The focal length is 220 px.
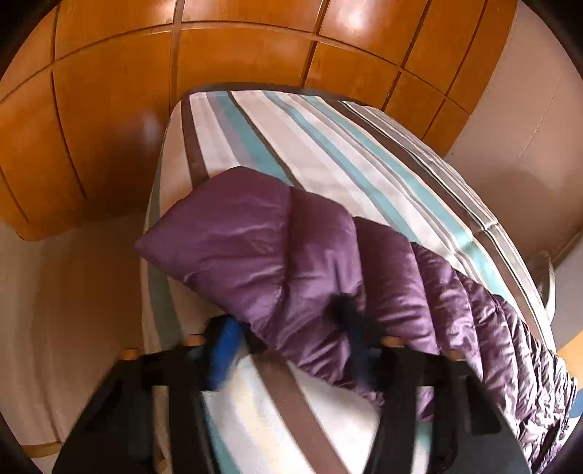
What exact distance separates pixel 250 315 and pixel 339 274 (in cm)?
4.7

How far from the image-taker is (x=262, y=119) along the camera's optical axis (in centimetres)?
27.3

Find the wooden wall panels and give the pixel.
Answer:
[109, 109]

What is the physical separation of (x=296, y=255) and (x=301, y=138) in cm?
20.0

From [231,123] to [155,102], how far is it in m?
0.38

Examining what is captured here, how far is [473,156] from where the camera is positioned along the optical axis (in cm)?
95.1

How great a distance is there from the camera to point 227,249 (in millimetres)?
100

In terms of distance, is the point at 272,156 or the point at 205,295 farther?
the point at 272,156

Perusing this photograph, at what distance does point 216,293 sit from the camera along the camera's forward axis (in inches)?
3.65

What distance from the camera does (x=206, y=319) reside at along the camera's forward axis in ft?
0.35

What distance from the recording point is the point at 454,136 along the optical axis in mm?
985

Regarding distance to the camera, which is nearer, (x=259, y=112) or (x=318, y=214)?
(x=318, y=214)

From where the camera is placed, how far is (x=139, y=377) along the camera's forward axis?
52 mm

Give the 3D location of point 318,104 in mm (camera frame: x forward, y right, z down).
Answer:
(386, 56, -275)

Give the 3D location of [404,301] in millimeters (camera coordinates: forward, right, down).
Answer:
(107, 62, 32)

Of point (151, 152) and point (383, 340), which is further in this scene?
point (151, 152)

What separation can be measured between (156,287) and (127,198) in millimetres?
691

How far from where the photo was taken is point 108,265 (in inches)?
21.52

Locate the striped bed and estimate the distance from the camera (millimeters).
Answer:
[328,153], 246 millimeters
